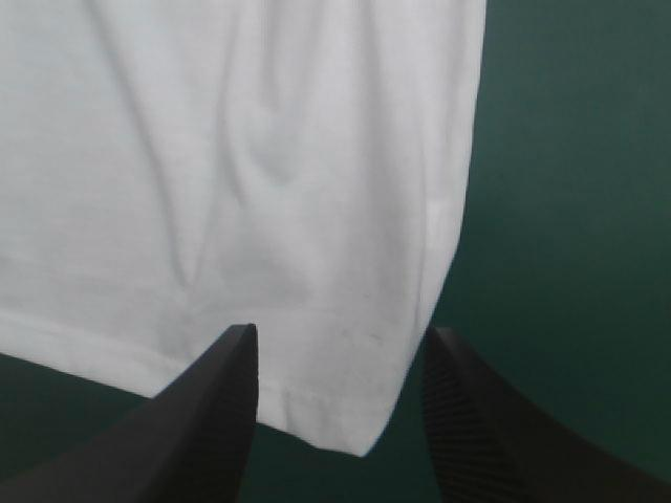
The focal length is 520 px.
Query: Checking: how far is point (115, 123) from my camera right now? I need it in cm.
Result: 22.0 centimetres
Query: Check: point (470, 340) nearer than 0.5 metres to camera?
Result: yes
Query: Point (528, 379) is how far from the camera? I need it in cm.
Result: 22.0 centimetres
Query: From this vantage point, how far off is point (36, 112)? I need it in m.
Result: 0.223 metres
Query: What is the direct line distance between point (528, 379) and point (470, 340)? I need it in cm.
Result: 2.9 centimetres
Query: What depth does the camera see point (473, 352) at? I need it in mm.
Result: 105 millimetres
